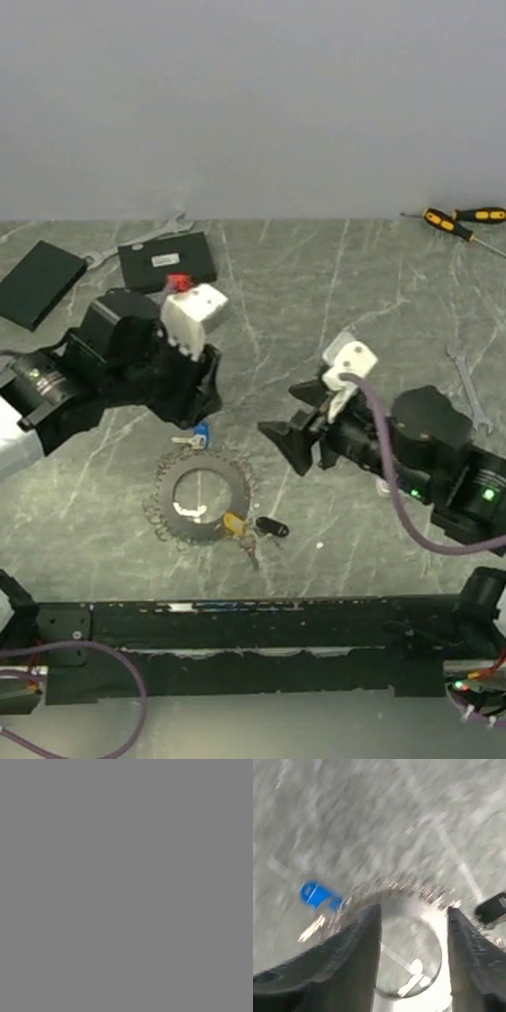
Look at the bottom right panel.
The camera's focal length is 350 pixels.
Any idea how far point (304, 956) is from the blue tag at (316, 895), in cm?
28.1 centimeters
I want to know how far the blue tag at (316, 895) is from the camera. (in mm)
372 millimeters
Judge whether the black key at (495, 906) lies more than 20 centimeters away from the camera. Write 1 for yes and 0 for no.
1
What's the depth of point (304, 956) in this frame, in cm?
9.5 centimeters
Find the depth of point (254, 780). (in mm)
379 millimeters
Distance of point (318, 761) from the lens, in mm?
380 millimeters
